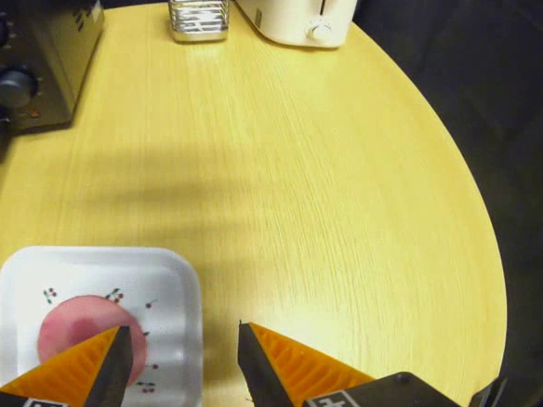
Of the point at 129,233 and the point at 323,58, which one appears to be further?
the point at 323,58

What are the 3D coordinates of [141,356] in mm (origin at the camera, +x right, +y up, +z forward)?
(-76, -117, 158)

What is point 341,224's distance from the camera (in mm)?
240

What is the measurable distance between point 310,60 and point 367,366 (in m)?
0.386

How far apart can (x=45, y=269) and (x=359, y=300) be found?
237 millimetres

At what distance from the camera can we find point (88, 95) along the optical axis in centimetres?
25.7

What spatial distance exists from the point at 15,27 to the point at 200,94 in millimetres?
196

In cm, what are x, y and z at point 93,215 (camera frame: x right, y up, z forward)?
(-13.3, -1.1, 19.8)

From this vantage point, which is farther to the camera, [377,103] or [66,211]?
[377,103]

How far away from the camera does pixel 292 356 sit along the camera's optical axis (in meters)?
0.114

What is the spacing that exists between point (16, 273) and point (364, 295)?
0.872 feet

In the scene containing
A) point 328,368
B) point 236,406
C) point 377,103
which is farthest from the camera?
point 377,103

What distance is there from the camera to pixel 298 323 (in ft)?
0.638

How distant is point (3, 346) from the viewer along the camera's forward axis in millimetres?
122

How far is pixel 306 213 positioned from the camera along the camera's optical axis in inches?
9.34

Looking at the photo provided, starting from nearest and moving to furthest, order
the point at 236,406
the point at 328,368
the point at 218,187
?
the point at 328,368, the point at 236,406, the point at 218,187

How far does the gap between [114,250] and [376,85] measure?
0.373 m

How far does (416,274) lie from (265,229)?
0.144m

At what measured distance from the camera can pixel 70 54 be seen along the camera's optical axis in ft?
0.672

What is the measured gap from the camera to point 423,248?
0.813ft

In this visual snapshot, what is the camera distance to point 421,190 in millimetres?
280

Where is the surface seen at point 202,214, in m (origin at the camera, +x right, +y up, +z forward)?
(-0.051, -0.009, 0.218)

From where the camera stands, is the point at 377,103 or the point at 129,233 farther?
the point at 377,103
